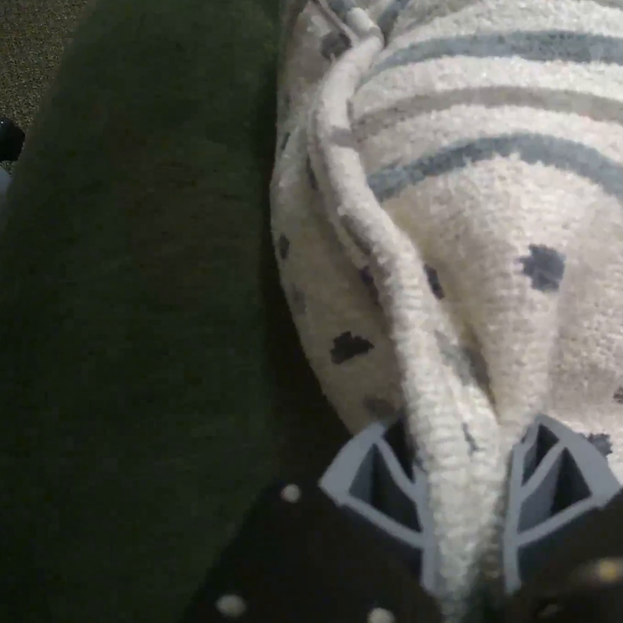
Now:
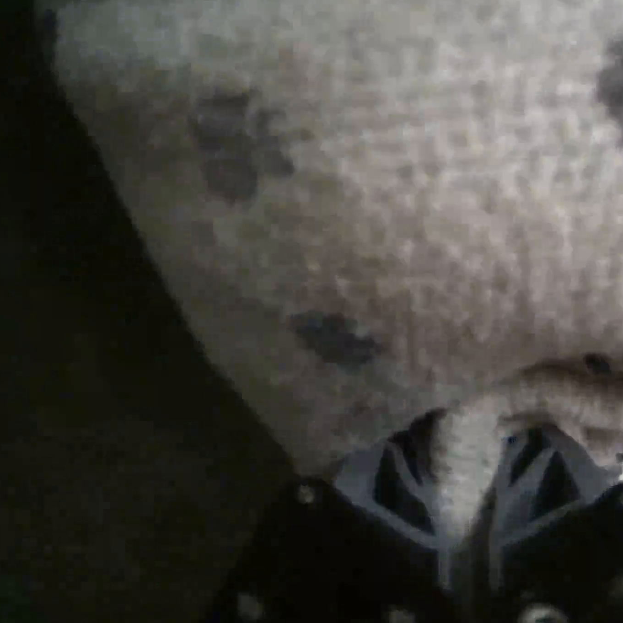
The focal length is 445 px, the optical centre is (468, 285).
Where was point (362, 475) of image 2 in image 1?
on the gripper
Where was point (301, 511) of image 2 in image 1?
on the gripper
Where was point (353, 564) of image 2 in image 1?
on the gripper
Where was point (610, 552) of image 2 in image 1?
on the gripper
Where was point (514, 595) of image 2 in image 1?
on the gripper
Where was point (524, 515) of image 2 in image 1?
on the gripper
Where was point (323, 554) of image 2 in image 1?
on the gripper
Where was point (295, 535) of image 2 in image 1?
on the gripper
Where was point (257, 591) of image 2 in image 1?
on the gripper
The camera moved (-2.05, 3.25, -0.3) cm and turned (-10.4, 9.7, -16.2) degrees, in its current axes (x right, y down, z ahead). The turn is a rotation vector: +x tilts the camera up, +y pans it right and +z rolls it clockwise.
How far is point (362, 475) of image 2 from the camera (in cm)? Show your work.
In image 1: it moves with the camera, so can't triangulate
Depth by eye ~ 8.2 cm
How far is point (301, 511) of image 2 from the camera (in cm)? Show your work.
In image 1: it moves with the camera, so can't triangulate
Depth by eye ~ 7.3 cm
